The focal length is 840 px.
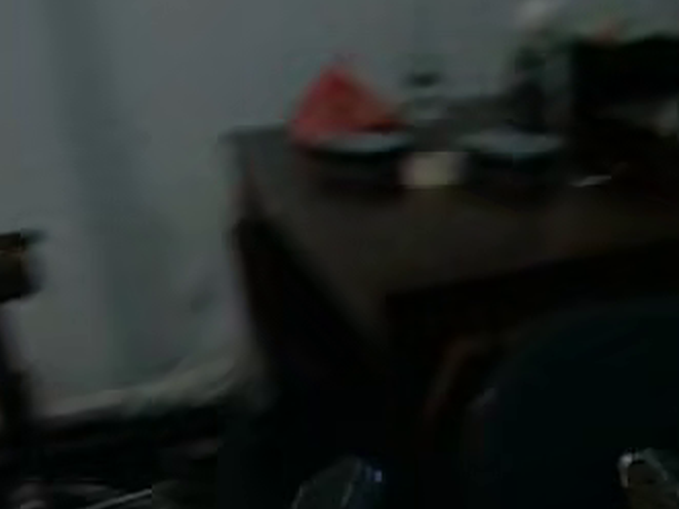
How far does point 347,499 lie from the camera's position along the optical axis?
0.301 ft

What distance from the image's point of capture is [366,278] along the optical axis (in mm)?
858

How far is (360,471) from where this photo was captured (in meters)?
0.101

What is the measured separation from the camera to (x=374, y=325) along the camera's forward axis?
838 mm

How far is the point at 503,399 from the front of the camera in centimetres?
64.2

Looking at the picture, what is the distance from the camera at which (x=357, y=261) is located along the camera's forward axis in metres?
0.905

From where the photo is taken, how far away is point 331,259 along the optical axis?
36.42 inches
